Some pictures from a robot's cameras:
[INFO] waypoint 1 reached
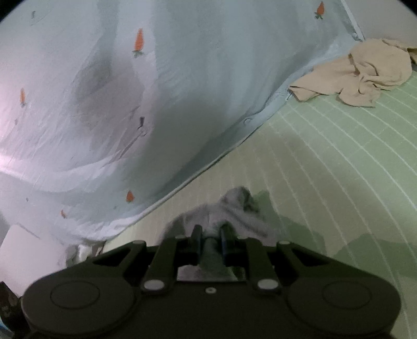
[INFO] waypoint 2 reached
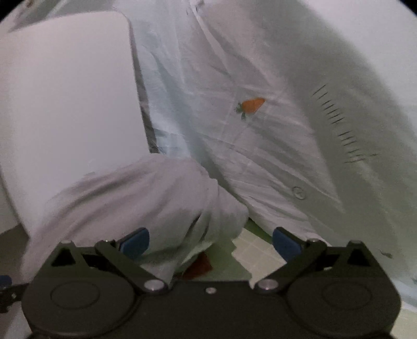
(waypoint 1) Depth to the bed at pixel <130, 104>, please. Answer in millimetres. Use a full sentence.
The z-distance from the camera to the bed at pixel <130, 104> is 421 mm.
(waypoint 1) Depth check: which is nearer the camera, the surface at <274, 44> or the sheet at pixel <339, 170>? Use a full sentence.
Of the surface at <274, 44> and the sheet at pixel <339, 170>, the shallower in depth is the sheet at pixel <339, 170>.
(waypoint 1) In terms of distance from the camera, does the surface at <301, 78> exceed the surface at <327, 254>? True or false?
true
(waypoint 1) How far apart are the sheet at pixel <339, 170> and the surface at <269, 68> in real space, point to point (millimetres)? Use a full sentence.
The distance of the sheet at pixel <339, 170> from the surface at <269, 68> is about 315 mm.
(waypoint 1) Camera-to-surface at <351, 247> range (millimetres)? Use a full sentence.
The estimated depth of the surface at <351, 247> from the camera is 191 mm.
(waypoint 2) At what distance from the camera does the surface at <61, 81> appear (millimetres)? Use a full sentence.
The distance from the camera to the surface at <61, 81> is 290 mm.
